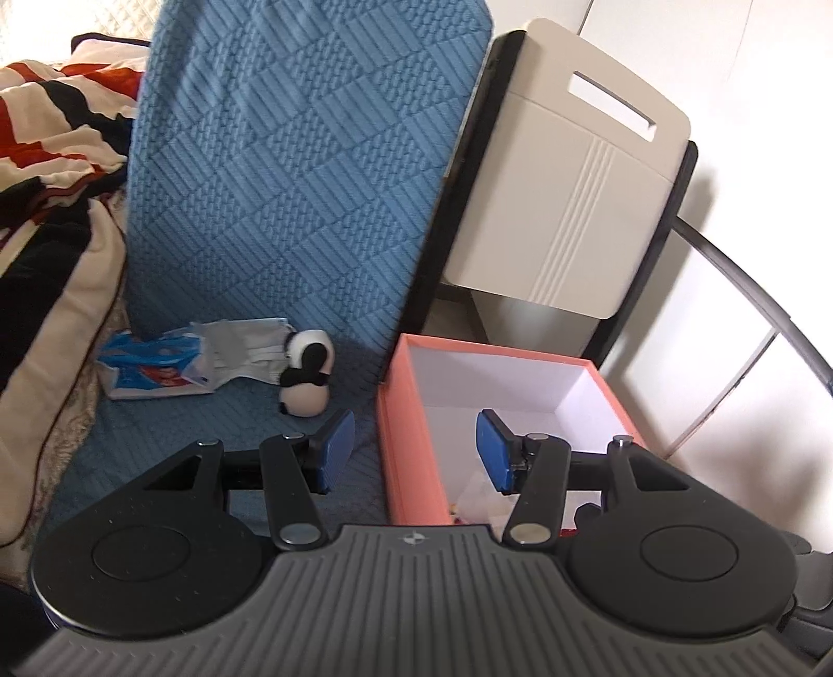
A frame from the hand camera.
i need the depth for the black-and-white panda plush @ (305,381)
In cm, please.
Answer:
That's 43.5 centimetres.
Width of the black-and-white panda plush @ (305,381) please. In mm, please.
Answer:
I'd estimate 53 millimetres.
